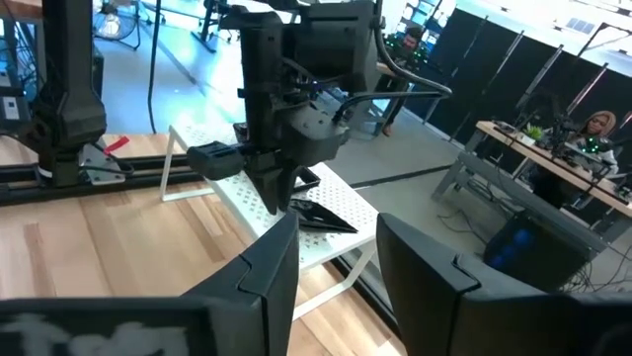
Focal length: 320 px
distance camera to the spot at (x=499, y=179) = 276.9 cm
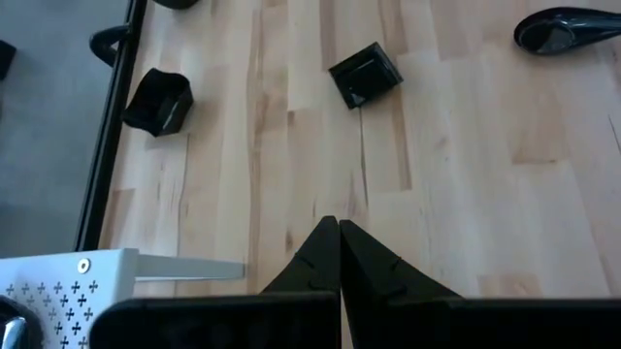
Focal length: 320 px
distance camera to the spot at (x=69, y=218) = 171.7 cm
